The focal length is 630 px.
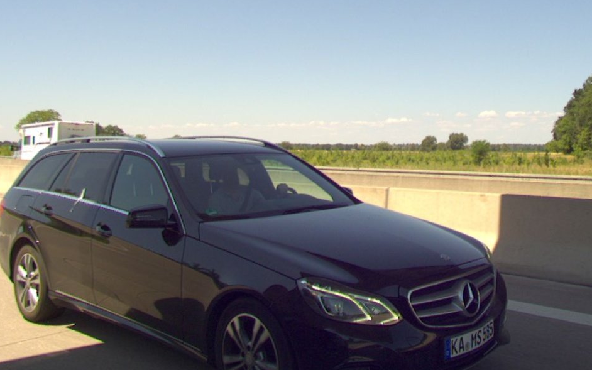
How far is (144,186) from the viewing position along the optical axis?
7.03 metres

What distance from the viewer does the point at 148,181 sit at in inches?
280

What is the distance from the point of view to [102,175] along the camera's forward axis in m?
7.14

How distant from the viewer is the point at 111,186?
6871 millimetres

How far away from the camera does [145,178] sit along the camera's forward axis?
283 inches
